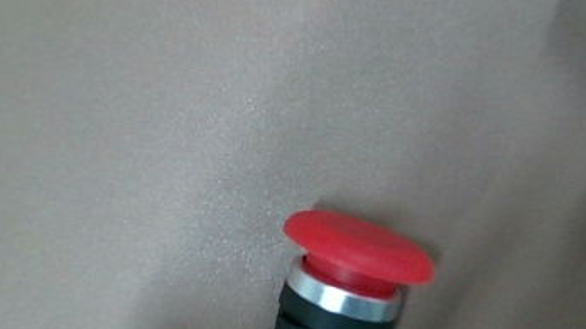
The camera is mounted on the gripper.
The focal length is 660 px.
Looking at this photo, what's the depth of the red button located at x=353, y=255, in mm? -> 151mm.
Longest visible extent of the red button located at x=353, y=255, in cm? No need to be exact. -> 4cm.
